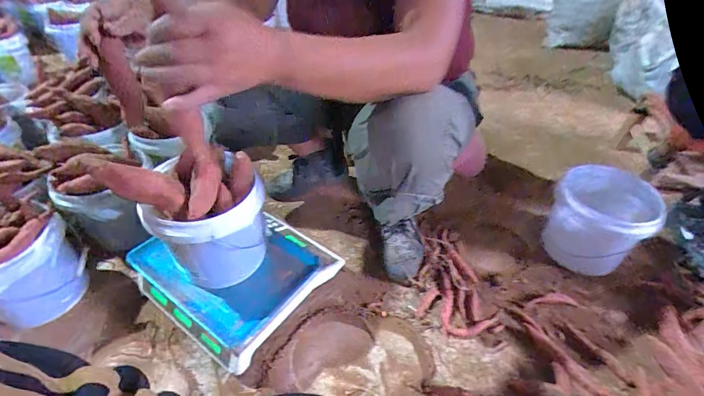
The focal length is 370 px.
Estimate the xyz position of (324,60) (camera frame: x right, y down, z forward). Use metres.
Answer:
(-0.039, -0.194, 0.517)

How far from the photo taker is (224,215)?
0.571 m

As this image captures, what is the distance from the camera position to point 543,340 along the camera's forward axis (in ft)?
2.406

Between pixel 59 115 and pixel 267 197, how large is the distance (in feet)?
1.813

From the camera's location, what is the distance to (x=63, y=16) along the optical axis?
1719 millimetres

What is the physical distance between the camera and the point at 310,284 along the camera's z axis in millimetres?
734

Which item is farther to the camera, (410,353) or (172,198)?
(410,353)

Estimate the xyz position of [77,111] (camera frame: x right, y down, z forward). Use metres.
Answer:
(-0.692, -0.218, 0.927)

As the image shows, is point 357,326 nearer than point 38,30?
Yes

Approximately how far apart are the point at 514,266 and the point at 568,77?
3.921ft

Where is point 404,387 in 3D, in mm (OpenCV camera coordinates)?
(96, 346, 669)

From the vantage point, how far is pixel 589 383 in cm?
65.6

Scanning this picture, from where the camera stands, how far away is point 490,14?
196.2 cm

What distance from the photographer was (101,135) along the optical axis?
0.909m

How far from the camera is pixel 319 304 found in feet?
2.590

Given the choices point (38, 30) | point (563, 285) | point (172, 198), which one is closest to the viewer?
point (172, 198)

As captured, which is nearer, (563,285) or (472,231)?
(563,285)

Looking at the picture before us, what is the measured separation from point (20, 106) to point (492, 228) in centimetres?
133.5

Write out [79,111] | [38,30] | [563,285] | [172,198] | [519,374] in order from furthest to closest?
[38,30] → [79,111] → [563,285] → [519,374] → [172,198]

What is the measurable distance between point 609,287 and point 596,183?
0.790ft

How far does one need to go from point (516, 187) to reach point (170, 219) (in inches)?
35.48

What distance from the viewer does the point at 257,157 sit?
3.695 feet

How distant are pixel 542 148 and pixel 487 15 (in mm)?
1086
